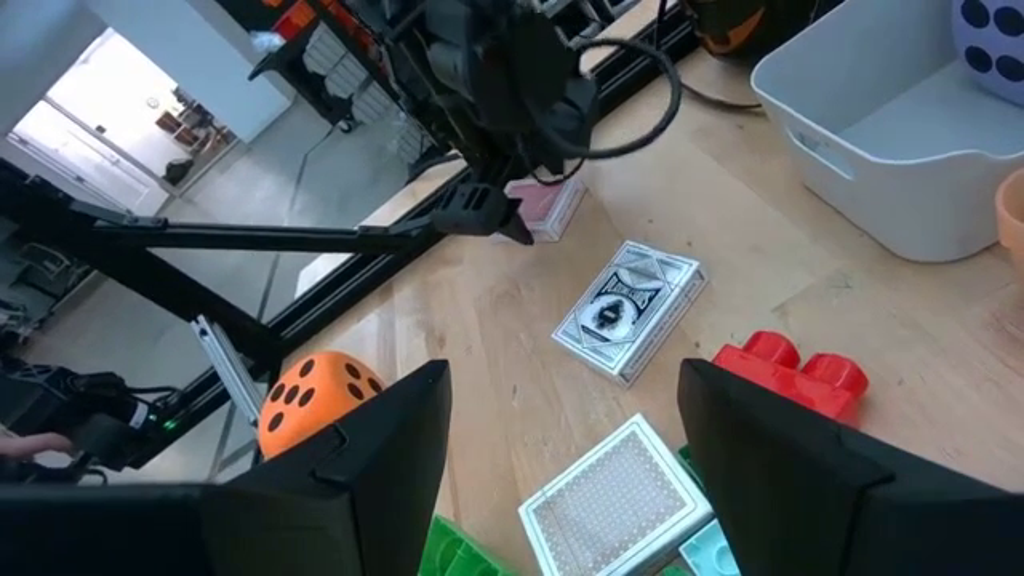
If the robot picked up the white card pack at (613, 330) and carried it over to the purple die at (986, 32), would it move up or down in the image?
1: up
2: down
Answer: 1
Going by the photo, to move the purple die at (986, 32) to where the white card pack at (613, 330) is, would you go right or left?
1: left
2: right
Answer: 1
Please say whether the white card pack at (613, 330) is narrow enough for gripper fingers that open to 57 mm.
1: Yes
2: No
Answer: 2
